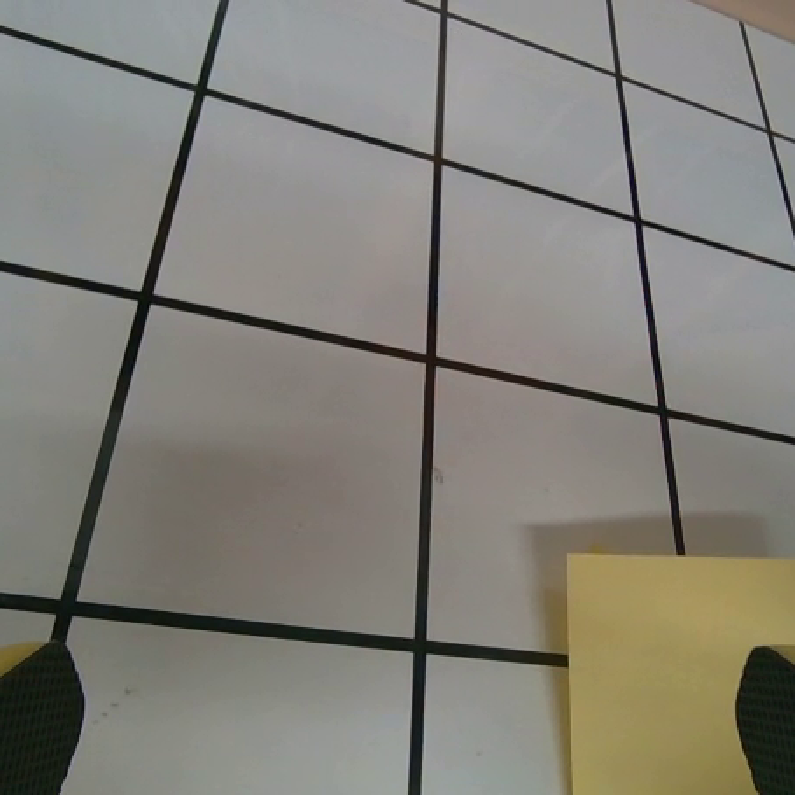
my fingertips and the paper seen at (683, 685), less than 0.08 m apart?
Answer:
Nope.
